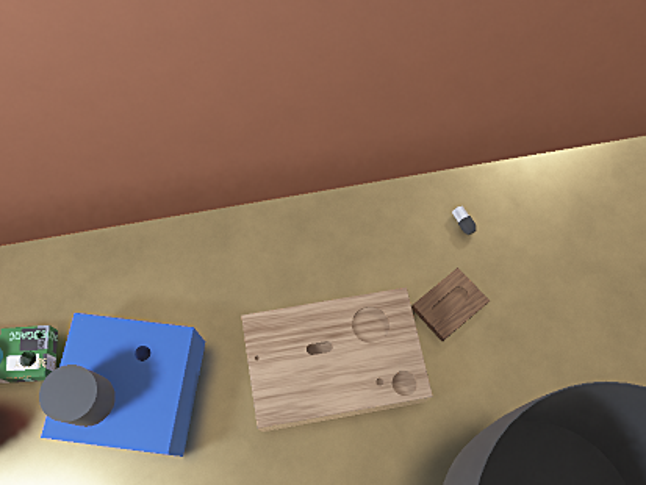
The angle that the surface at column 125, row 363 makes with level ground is 0°.
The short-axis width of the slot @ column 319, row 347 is 1.1 cm.
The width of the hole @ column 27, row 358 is 1.7 cm.
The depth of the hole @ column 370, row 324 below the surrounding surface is 0.4 cm.
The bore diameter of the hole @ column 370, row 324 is 3.8 cm.
